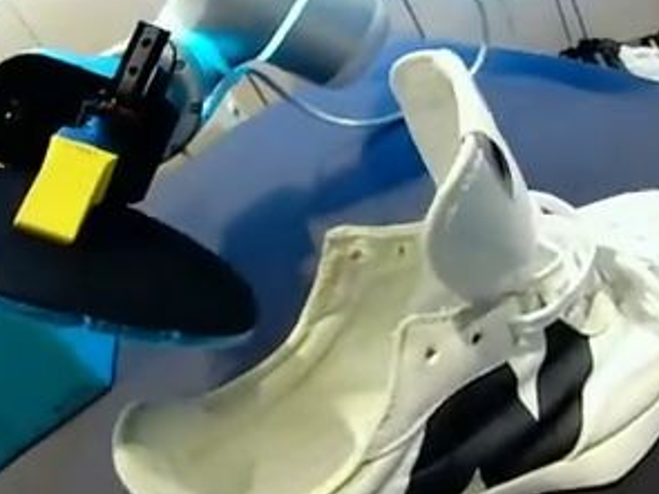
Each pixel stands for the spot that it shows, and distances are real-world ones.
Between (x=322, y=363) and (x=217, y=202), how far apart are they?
0.500 metres

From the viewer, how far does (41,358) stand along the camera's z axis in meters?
0.370

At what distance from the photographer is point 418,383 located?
12.8 cm

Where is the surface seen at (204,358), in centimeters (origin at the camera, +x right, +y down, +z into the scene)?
(-10.3, 9.0, 37.0)

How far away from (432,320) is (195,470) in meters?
0.098

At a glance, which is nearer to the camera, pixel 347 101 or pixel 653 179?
pixel 653 179

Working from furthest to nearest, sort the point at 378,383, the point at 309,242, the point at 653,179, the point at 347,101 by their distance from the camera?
the point at 347,101, the point at 309,242, the point at 653,179, the point at 378,383

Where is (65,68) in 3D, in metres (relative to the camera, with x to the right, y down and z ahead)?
(-0.132, -0.098, 0.205)

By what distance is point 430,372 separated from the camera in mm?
129

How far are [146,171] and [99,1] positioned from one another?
7.318 feet

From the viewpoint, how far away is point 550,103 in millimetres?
443

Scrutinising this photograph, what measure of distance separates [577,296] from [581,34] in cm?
261.8

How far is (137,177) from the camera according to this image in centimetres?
23.6

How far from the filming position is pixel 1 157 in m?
0.211

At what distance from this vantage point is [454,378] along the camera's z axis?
0.433 feet

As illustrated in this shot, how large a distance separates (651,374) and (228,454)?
169mm

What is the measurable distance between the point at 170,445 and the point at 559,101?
18.60 inches

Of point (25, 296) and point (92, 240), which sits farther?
point (92, 240)

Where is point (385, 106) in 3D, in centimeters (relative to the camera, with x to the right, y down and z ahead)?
(7.7, -19.9, 64.1)

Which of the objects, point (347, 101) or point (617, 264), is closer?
point (617, 264)

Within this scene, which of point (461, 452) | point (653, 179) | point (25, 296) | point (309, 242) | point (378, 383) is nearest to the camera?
point (25, 296)

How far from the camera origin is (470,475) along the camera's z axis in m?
0.141

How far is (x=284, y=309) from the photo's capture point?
0.370 metres
